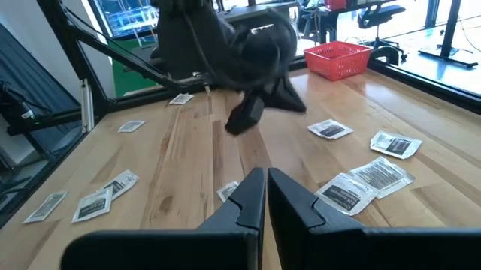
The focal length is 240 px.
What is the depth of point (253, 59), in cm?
28.2
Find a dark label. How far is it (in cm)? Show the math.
Pixel: (341, 197)
Edge pixels: (328, 188), (355, 206)
Apparent size = √((355 − 328)² + (206 − 188)²) = 32 px
Physical size ≈ 3.5 cm
Depth = focal length × physical size / apparent size = 240 × 3.5 / 32 = 26.2 cm
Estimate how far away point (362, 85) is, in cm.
52.8
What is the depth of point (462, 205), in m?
0.240
